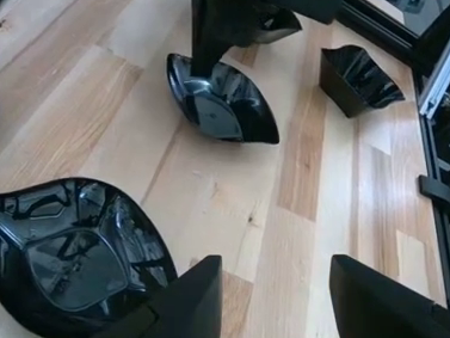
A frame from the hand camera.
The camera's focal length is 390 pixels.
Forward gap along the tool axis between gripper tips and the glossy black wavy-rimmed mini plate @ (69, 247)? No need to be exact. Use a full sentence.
The axial distance from the jaws to the glossy black wavy-rimmed mini plate @ (69, 247) is 8 centimeters.
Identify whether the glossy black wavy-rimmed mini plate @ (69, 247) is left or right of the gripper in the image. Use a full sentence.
From the hand's current position, the glossy black wavy-rimmed mini plate @ (69, 247) is to the left.
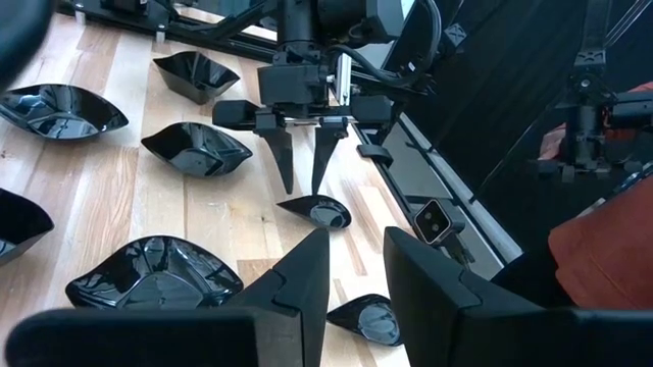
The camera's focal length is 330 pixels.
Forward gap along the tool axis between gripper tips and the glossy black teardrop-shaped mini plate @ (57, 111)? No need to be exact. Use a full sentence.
The axial distance from the jaws to the glossy black teardrop-shaped mini plate @ (57, 111) is 24 centimeters.
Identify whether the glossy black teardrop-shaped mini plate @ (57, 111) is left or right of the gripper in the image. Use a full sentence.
From the hand's current position, the glossy black teardrop-shaped mini plate @ (57, 111) is to the left.
